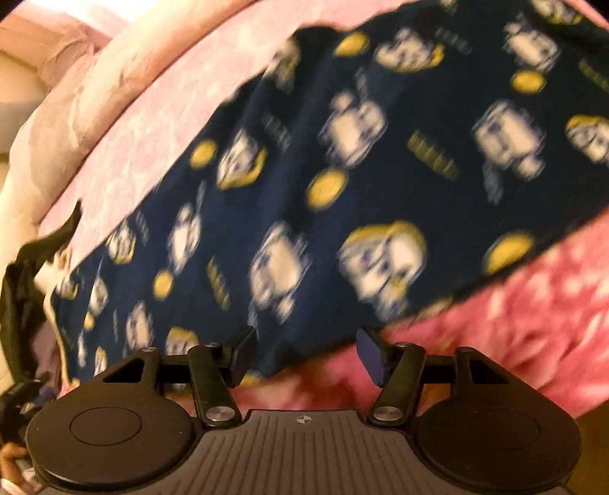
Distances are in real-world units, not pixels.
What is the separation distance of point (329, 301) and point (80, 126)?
2.102 ft

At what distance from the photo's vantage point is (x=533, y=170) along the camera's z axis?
0.121m

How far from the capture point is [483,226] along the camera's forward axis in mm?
133

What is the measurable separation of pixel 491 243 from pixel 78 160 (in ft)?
2.438

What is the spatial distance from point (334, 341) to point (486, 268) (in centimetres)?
9.5

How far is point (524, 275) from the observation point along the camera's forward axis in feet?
0.384

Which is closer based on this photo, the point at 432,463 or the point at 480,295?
the point at 432,463

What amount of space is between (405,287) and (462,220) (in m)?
0.051

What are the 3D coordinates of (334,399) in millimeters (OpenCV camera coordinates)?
(19, 79, 149)

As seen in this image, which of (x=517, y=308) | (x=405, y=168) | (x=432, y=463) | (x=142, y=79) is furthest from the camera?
(x=142, y=79)

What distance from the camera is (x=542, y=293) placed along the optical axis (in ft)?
0.358

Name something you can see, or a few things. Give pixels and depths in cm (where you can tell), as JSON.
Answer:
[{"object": "pink bedspread", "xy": [533, 324], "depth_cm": 10.8}, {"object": "navy garment", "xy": [343, 171]}]

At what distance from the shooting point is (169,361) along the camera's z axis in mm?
81

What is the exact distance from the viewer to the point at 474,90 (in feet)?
0.476

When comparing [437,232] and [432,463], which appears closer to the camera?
[432,463]

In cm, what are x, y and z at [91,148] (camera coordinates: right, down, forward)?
(-46.6, -25.4, 46.2)

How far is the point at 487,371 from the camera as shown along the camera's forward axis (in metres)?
0.070

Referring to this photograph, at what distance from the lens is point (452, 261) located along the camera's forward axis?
0.138 m
